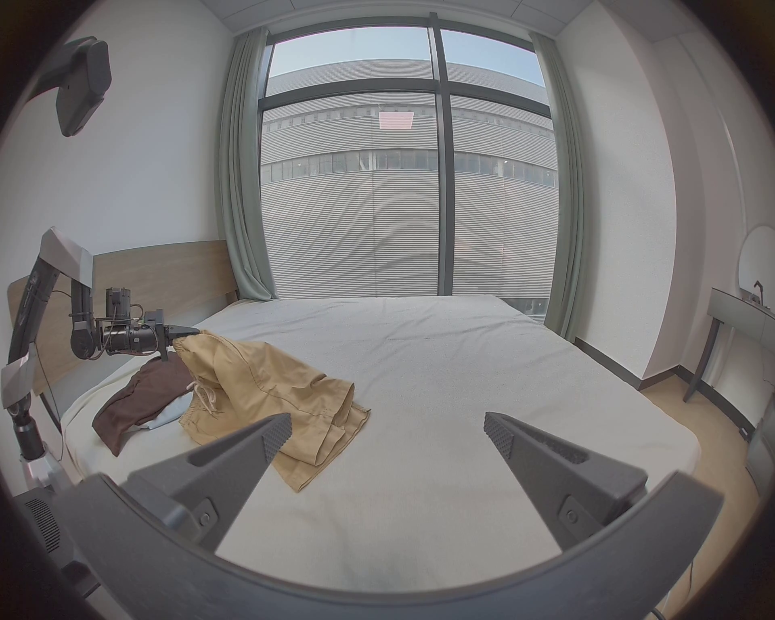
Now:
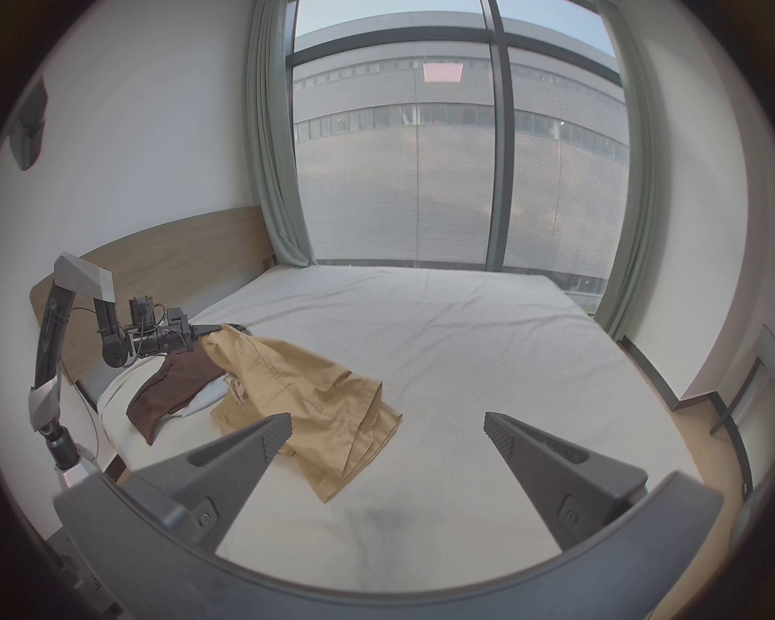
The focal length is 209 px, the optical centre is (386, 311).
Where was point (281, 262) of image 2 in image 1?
[244, 297]
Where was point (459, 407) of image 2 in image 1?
[421, 397]
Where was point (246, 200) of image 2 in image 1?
[213, 234]
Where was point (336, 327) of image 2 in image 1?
[302, 347]
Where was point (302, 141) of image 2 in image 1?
[265, 184]
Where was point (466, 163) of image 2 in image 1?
[414, 203]
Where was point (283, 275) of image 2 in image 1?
[247, 307]
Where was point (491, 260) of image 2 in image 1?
[441, 290]
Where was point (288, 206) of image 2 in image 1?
[253, 242]
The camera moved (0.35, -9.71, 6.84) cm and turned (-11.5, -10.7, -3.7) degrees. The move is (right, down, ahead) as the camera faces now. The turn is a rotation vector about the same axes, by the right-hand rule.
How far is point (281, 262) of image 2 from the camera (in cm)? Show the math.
Match in image 1: (244, 297)
Lens distortion: too large to triangulate
Estimated depth ≈ 145.0 cm
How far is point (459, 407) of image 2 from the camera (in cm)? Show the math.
Match in image 1: (421, 397)
Lens distortion: too large to triangulate
Estimated depth ≈ 43.6 cm
